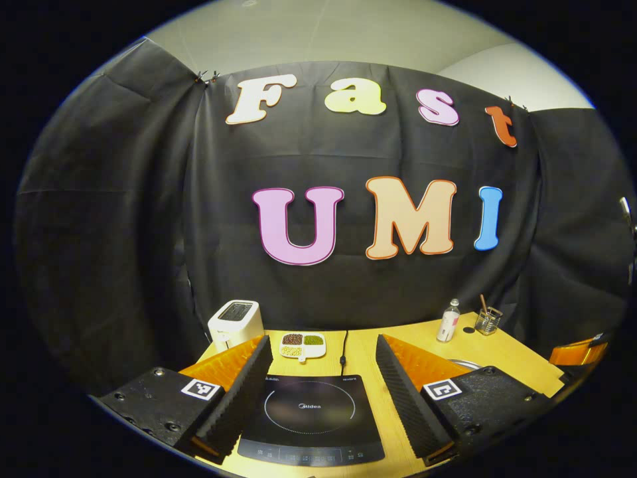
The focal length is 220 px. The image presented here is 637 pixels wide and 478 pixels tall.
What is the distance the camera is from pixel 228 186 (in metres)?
0.722

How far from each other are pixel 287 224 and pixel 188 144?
2.029 feet

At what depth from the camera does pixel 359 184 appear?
67.5 centimetres

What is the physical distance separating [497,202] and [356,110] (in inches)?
27.22

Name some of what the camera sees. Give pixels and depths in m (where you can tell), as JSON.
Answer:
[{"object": "white toaster", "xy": [235, 323], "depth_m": 0.501}, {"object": "worktop", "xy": [497, 348]}, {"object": "bottle", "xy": [448, 321], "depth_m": 0.559}, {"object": "small divided dish", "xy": [302, 344], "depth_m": 0.624}, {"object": "induction cooktop", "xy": [310, 417]}, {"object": "glass cup", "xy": [487, 321]}]

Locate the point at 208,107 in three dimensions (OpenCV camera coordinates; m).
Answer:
(-0.509, -0.689, 0.696)

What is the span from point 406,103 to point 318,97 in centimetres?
34.8

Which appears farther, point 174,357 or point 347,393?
point 174,357

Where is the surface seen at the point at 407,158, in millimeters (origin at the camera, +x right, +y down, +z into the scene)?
(311, -327, 656)

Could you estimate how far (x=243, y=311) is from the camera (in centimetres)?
57.3

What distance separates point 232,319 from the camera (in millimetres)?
516

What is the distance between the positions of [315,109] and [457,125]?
0.579 m

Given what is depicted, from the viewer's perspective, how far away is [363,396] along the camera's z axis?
1.153 feet

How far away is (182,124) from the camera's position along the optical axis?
0.646 metres

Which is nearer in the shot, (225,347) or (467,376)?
(467,376)

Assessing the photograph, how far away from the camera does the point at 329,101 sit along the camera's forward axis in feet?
2.152

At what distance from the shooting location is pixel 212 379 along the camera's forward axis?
0.073 meters
